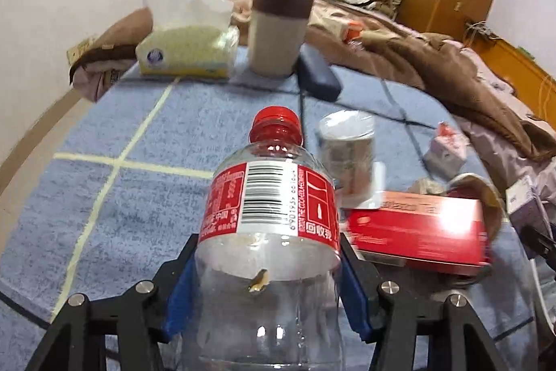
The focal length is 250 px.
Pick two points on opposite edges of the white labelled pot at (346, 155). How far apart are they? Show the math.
Physical span ≈ 7.5 cm
Edge pixels: (345, 110), (345, 208)
Span in the image = 208 − 110 = 98 px
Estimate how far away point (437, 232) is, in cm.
14.5
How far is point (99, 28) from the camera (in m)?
1.03
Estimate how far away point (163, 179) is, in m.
0.19
